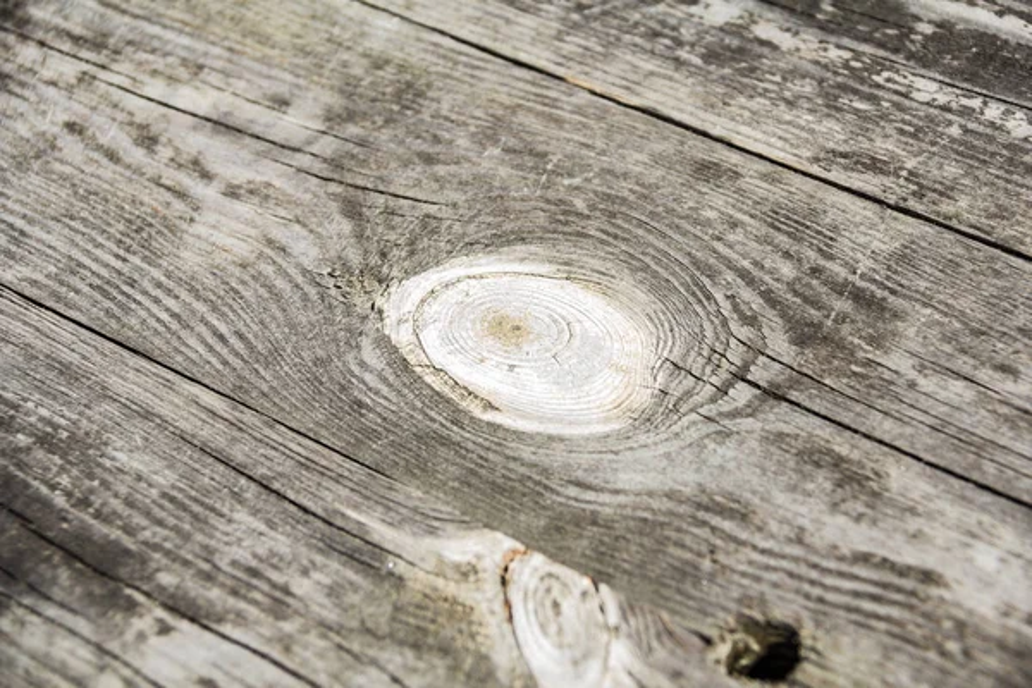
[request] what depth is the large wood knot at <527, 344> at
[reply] roughly 244 millimetres
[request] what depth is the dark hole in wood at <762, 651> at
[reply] roughly 209 millimetres
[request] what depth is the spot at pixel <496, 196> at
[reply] roughly 263 millimetres
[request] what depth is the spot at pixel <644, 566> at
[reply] roughly 217 millimetres
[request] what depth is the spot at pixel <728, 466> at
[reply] roughly 227 millimetres
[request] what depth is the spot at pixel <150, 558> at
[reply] roughly 219 millimetres
